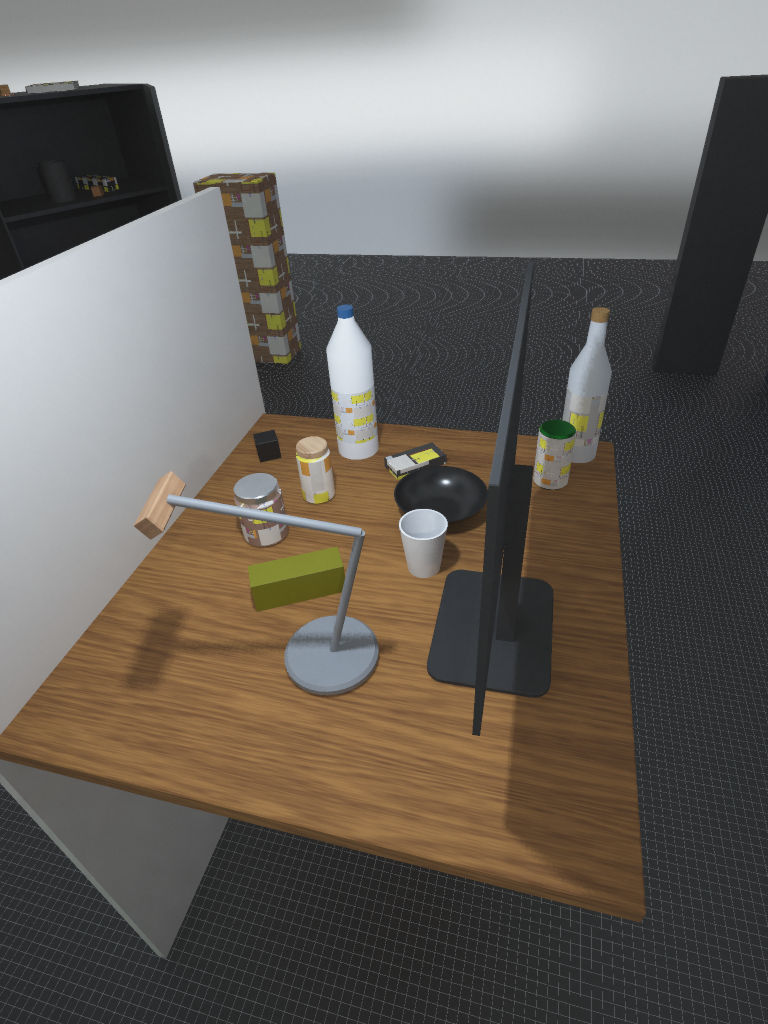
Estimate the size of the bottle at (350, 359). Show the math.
True size ≈ 31.4 cm
Opposite edges: (344, 305), (361, 458)
Size in pixels = √((361 − 344)² + (458 − 305)²) = 154 px
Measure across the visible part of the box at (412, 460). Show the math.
True size ≈ 12.2 cm
Opposite edges: (388, 469), (442, 451)
Size in pixels = √((442 − 388)² + (469 − 451)²) = 57 px
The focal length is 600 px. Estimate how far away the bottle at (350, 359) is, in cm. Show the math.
Depth = focal length × true size / size in pixels = 600 × 31.4 / 154 = 122.3 cm
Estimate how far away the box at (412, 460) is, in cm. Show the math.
Depth = focal length × true size / size in pixels = 600 × 12.2 / 57 = 128.4 cm
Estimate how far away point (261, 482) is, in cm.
103.5
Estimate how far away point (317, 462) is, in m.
1.097
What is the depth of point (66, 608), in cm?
89.4
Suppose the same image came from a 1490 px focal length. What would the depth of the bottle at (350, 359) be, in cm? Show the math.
Depth = focal length × true size / size in pixels = 1490 × 31.4 / 154 = 303.8 cm
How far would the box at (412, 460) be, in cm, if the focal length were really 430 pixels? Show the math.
Depth = focal length × true size / size in pixels = 430 × 12.2 / 57 = 92.0 cm
